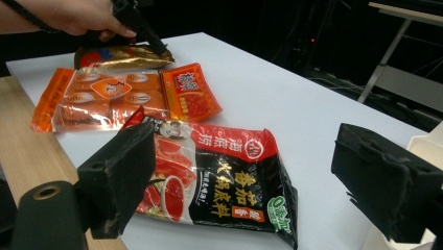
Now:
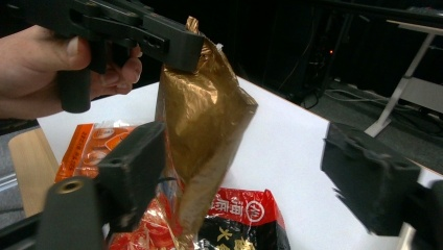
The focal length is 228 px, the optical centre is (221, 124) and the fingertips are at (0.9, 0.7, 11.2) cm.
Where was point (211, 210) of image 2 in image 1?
[209, 147]
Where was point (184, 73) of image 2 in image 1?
out of view
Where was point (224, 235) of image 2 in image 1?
[223, 168]
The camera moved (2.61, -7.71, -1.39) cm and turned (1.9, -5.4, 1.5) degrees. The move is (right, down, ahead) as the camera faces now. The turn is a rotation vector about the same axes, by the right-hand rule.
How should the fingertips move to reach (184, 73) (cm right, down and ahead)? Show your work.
Match in image 1: out of view, so can't triangulate
Depth ≈ 14.0 cm
Right of the camera = (x - centre x) * depth / focal length = (184 - 221) * 14.0 / 228 = -2.3 cm
Down from the camera = (y - centre y) * depth / focal length = (73 - 124) * 14.0 / 228 = -3.1 cm
From the fingertips = (right, down, depth) - fingertips = (-2.3, -3.1, 14.0) - (0.9, 0.7, 11.2) = (-3.2, -3.8, 2.8) cm
Would closing now pinch that exact spot? no
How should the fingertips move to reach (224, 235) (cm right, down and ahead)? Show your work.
Match in image 1: (223, 168)
Lens distortion: small
Without the rotation = (223, 168) rotated by (-1.9, 5.4, -1.5) degrees = (246, 176)
Shift in y = 176 - 235 = -59 px
Pixels from centre = 176 - 124 = 52 px
Depth = (focal length * move down - pixels from centre * move ahead) / shift = (228 * (-7.71) - 52 * (-1.39)) / (-59) = (-1757.88 - (-72.28)) / (-59) = -1685.6 / (-59) = 28.6 cm
Right of the camera ≈ 0.4 cm
Down from the camera ≈ 14.1 cm
From the fingertips = (right, down, depth) - fingertips = (0.4, 14.1, 28.6) - (0.9, 0.7, 11.2) = (-0.5, 13.4, 17.4) cm
Would closing now pinch that exact spot? no
